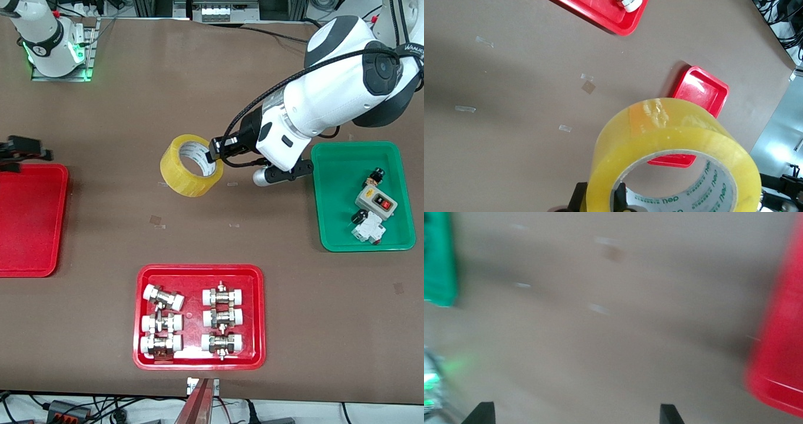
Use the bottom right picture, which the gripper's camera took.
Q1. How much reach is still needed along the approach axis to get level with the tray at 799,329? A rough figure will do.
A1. 0.22 meters

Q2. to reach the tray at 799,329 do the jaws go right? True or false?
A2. true

